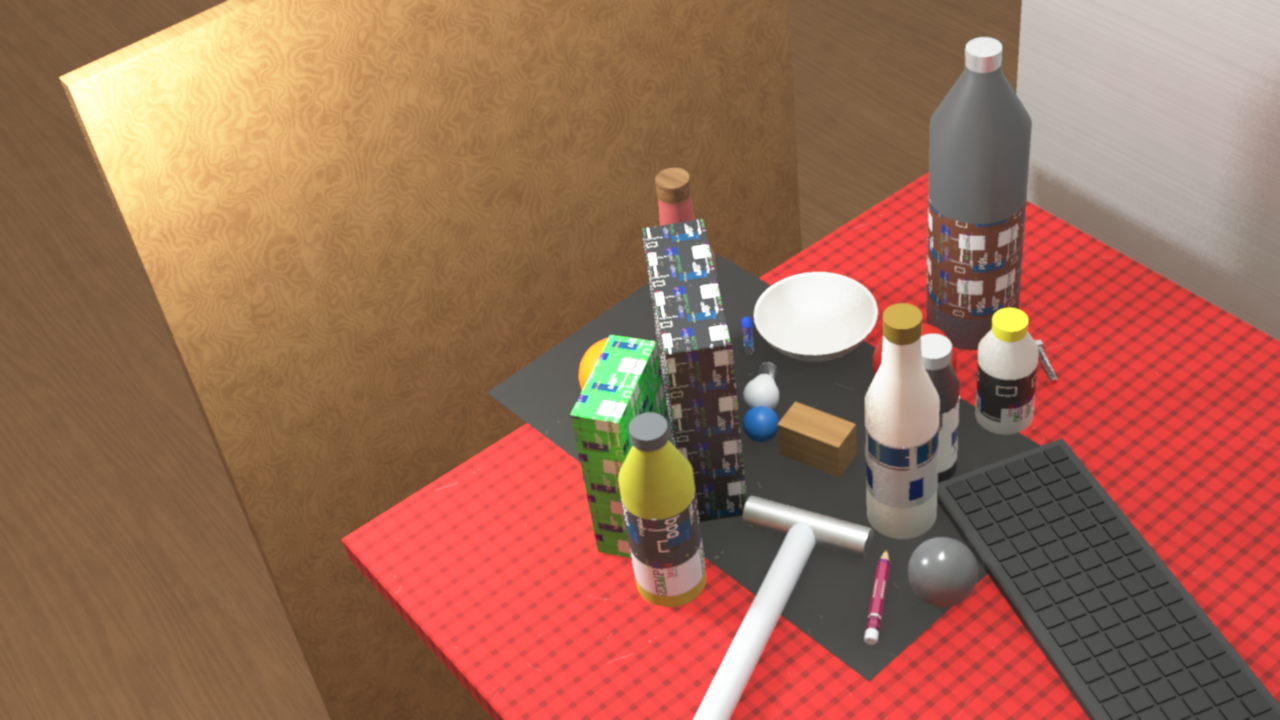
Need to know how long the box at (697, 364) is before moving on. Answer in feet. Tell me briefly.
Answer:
close to 0.9 ft
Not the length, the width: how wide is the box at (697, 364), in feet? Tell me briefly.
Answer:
Somewhere near 0.2 ft.
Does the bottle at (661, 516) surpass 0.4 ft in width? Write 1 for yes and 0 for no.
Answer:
0
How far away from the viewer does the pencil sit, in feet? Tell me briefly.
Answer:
Around 4.3 ft.
